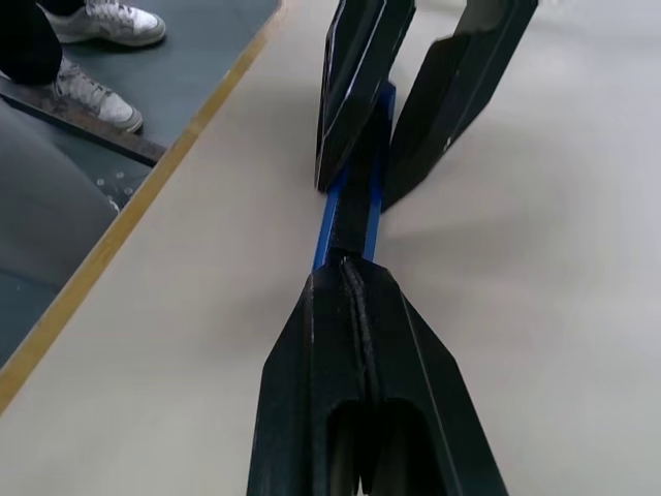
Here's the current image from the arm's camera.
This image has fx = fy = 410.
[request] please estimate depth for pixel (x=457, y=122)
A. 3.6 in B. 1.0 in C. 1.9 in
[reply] A. 3.6 in
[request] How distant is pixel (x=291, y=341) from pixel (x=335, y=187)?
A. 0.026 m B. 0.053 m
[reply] B. 0.053 m
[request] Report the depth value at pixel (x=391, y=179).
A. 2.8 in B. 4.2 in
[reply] B. 4.2 in
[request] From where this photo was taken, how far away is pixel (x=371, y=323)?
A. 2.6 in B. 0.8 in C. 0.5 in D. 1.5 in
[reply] A. 2.6 in
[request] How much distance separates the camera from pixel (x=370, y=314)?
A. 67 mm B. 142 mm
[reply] A. 67 mm
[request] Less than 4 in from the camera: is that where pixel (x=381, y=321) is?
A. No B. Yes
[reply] B. Yes
